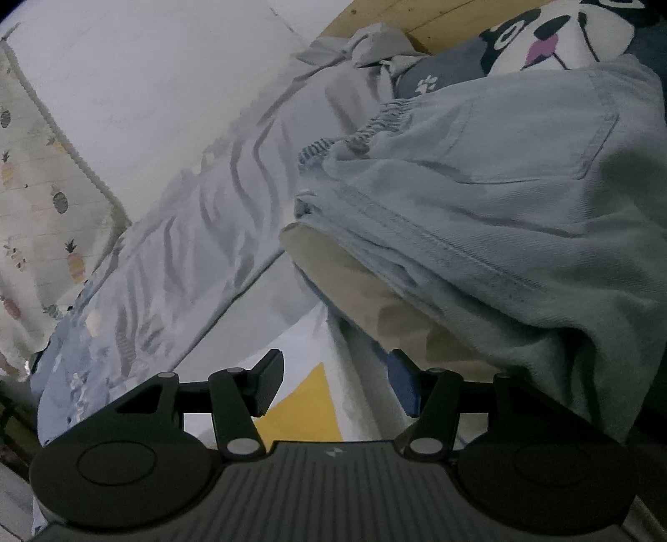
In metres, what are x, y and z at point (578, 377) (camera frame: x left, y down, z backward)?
(-0.092, 0.036, -0.087)

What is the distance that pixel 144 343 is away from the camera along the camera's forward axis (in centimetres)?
61.4

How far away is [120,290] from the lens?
688 millimetres

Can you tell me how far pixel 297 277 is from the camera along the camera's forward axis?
429mm

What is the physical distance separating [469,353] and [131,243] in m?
1.054

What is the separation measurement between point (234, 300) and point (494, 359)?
1.556ft

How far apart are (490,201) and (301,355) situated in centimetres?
18.4

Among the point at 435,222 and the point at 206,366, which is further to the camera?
the point at 206,366

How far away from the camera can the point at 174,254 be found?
2.247ft

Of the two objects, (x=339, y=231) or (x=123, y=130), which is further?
(x=123, y=130)

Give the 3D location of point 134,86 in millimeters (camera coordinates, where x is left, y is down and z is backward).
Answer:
(805, -788, -875)

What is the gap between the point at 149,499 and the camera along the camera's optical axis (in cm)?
3.5

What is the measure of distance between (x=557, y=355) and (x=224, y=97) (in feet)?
4.353

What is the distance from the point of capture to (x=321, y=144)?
30.5cm

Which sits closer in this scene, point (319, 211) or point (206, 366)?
point (319, 211)

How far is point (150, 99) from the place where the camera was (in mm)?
925

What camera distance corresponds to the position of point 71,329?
747 millimetres
